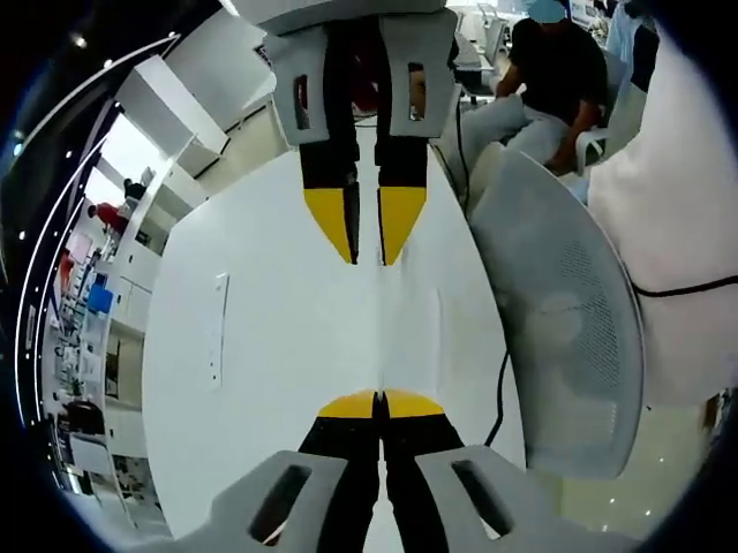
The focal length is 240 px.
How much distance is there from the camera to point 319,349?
0.398 metres

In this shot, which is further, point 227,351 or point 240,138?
point 240,138

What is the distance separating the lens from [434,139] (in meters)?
0.092

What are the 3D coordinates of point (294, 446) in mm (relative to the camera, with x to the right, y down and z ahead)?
(-141, 298, 335)

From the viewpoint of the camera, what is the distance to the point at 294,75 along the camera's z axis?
78 mm

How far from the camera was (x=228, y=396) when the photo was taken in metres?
0.414

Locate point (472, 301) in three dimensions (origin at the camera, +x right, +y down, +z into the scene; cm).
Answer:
(14.8, 3.8, 35.1)

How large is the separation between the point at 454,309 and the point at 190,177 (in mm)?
3539

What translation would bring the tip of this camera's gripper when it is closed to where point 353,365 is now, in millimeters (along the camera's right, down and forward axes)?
(-32, 91, 244)

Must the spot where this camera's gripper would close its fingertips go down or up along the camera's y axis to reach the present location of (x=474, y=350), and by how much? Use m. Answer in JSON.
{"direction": "down", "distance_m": 0.057}

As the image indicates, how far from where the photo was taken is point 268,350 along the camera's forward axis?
429 millimetres

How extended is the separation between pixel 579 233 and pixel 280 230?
58.7 cm

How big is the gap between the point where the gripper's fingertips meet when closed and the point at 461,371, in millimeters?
243

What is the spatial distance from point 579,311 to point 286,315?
1.582 ft

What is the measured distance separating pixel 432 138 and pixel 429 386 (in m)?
0.319

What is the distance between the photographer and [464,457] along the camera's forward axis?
52 millimetres

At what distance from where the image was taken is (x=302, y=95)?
0.087 metres

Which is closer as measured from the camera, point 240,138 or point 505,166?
point 505,166

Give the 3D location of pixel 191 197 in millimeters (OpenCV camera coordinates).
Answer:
(-2350, -1013, 2359)

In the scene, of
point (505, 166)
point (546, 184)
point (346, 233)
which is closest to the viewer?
point (346, 233)

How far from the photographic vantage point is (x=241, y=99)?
3037 millimetres

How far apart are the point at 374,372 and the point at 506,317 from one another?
225 mm

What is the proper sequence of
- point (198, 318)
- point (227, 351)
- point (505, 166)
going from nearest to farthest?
point (505, 166) < point (227, 351) < point (198, 318)

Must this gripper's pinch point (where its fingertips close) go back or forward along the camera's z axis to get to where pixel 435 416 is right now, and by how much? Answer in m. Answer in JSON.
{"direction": "back", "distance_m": 0.045}

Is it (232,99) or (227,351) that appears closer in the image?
(227,351)

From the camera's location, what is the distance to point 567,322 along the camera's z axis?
237 mm

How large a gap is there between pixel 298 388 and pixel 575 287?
450mm
